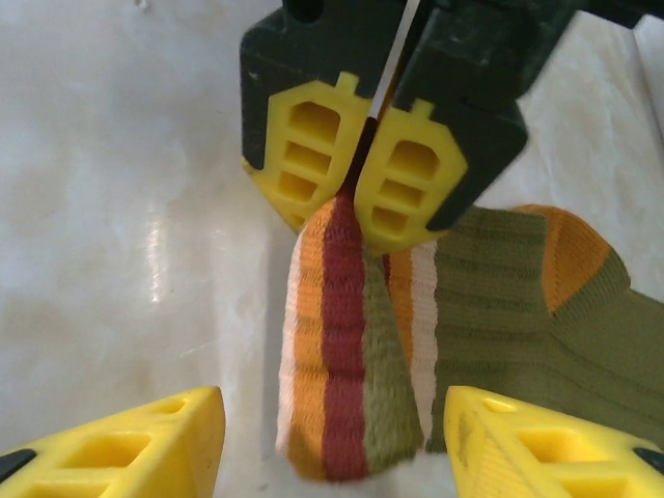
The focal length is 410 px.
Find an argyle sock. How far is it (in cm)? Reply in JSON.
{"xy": [349, 422], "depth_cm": 9.3}
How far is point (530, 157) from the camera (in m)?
0.20
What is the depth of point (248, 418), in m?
0.12
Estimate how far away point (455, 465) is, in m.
0.09
